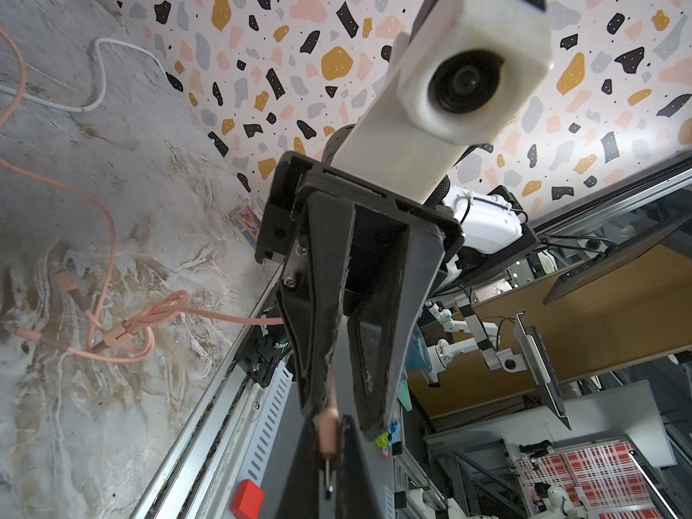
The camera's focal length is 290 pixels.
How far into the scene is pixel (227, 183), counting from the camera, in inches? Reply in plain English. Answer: The distance between the lens and pixel (227, 183) is 24 inches.
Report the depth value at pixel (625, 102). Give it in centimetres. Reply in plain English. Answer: Pixel (625, 102) is at a depth of 62 centimetres.
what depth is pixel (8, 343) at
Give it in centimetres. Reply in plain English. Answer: The distance from the camera to pixel (8, 343) is 21 centimetres.
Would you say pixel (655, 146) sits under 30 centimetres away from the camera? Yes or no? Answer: no
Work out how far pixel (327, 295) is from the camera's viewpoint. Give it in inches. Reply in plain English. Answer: Pixel (327, 295) sits 4 inches from the camera.
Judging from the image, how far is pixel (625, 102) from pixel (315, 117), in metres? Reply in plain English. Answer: Pixel (625, 102) and pixel (315, 117) sit about 0.60 metres from each other.
